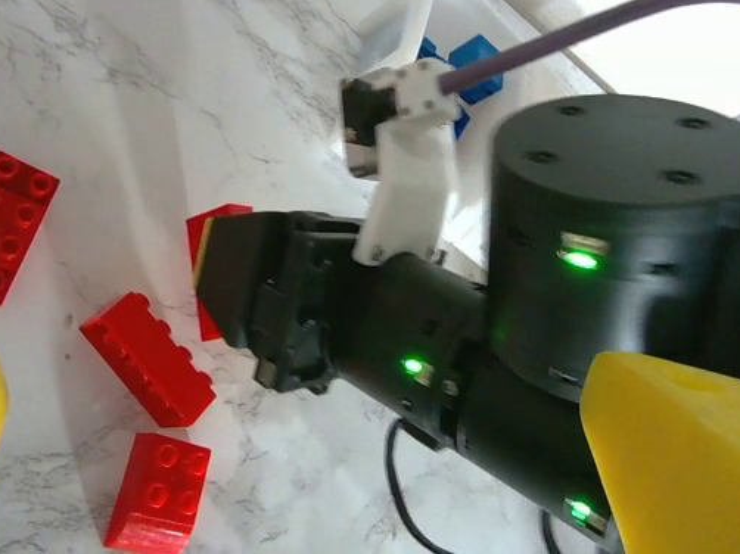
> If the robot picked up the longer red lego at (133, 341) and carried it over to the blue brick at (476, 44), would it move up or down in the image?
up
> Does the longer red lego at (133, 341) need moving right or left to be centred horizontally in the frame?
right
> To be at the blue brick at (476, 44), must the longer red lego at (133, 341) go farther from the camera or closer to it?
farther
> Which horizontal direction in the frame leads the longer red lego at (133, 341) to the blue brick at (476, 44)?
right
